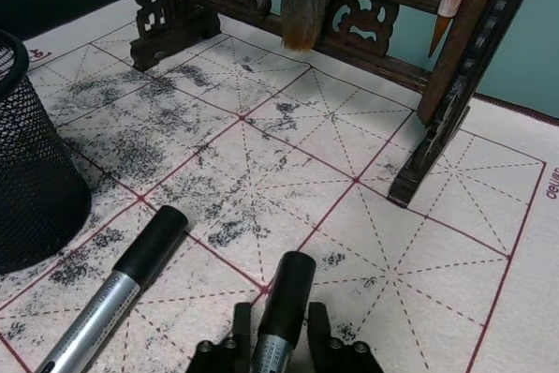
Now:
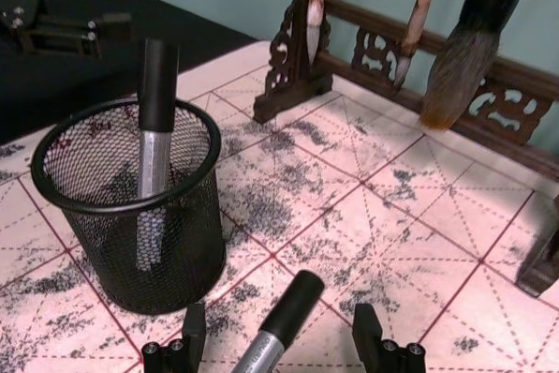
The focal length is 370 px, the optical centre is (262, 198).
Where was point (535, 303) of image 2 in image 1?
[403, 212]
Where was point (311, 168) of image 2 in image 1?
[190, 109]
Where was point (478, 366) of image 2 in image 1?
[342, 278]
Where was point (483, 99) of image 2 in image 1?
[341, 13]
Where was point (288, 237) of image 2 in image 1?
[159, 178]
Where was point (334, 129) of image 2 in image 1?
[219, 70]
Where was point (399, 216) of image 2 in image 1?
[277, 147]
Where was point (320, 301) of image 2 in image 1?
[188, 237]
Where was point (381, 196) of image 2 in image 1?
[261, 129]
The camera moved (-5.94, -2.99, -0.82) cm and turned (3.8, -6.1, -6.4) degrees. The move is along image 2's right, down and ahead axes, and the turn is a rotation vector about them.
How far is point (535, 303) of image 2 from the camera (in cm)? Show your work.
In image 1: (403, 212)
Lens distortion: small
Without the rotation = (403, 212) rotated by (-3.8, 6.1, 6.4) degrees = (447, 257)
Parallax in x = 447 - 535 = -88 px
Pixels from centre = 447 - 262 = 185 px
Depth = (focal length · move right - pixels from centre · move ahead) / parallax = (370 · (-5.94) - 185 · (-0.82)) / (-88) = (-2197.8 - (-151.7)) / (-88) = -2046.1 / (-88) = 23.3 cm
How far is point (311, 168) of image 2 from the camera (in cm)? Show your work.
In image 1: (190, 109)
Lens distortion: small
Without the rotation = (190, 109) rotated by (-3.8, 6.1, 6.4) degrees = (240, 131)
Parallax in x = 240 - 311 = -71 px
Pixels from centre = 240 - 262 = -22 px
Depth = (focal length · move right - pixels from centre · move ahead) / parallax = (370 · (-5.94) - (-22) · (-0.82)) / (-71) = (-2197.8 - 18.04) / (-71) = -2215.84 / (-71) = 31.2 cm
